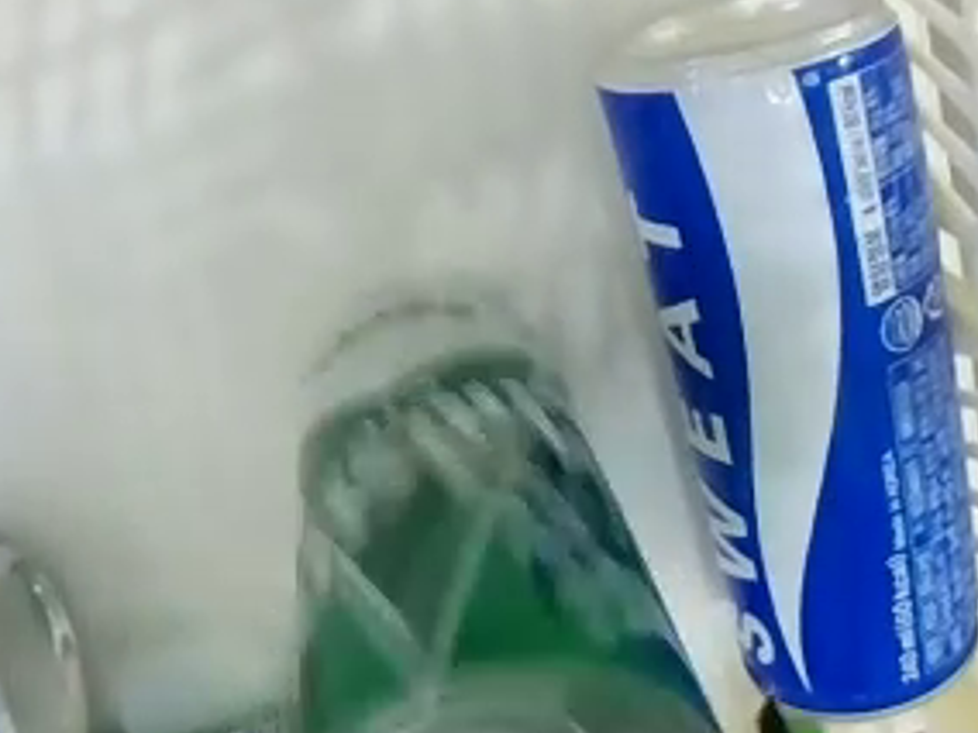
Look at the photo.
Do you know how wide the blue can at <800, 349> is?
2.0 inches.
